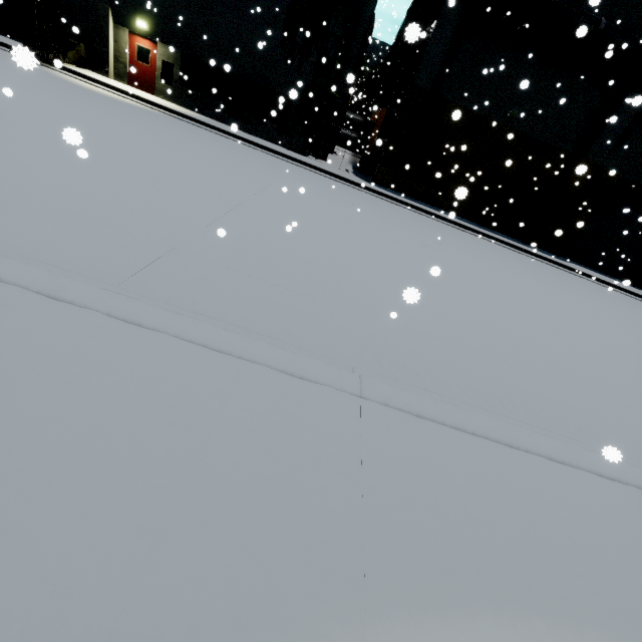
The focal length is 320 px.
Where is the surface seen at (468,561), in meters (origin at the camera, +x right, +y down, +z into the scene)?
(1.04, 1.69, 2.26)

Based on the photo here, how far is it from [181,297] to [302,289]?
1983 millimetres

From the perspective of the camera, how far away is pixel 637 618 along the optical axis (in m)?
2.34

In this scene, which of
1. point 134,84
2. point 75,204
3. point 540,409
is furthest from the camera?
point 134,84

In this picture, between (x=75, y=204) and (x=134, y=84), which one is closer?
(x=75, y=204)

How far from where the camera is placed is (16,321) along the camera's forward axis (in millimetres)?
2619

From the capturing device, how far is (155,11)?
14719mm

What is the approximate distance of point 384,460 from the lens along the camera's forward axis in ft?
8.93

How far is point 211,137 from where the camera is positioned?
14367mm

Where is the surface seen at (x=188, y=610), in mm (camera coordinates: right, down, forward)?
(-656, 1428, 1584)

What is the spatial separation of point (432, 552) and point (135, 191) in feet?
24.5

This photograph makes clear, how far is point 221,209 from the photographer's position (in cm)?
725

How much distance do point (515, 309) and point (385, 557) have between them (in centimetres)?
829

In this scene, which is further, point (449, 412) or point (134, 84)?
point (134, 84)

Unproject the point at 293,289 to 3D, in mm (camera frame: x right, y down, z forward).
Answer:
(-453, -518, 5266)

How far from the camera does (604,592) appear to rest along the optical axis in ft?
7.95

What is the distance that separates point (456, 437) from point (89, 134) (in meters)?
11.0

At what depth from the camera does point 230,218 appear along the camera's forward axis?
699 centimetres

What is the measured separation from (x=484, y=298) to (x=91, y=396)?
866 cm

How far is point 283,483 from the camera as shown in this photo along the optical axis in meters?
2.28

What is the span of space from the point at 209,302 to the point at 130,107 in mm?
14677

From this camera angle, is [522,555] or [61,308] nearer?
[522,555]

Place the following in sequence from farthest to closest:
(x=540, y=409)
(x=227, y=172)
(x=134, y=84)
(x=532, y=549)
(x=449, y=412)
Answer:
(x=134, y=84)
(x=227, y=172)
(x=540, y=409)
(x=449, y=412)
(x=532, y=549)
